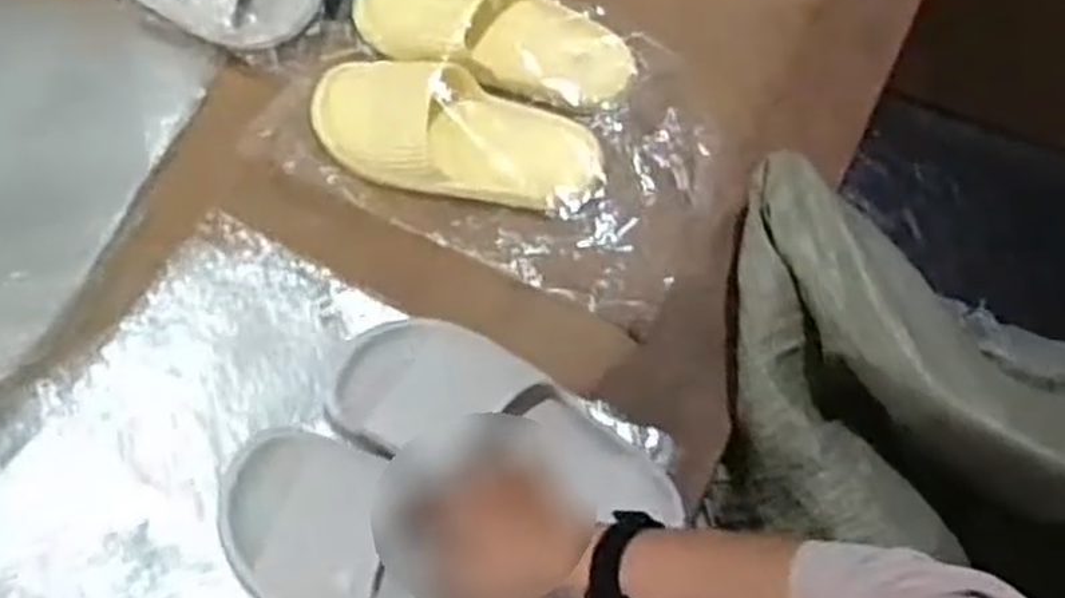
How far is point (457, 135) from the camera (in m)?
0.795
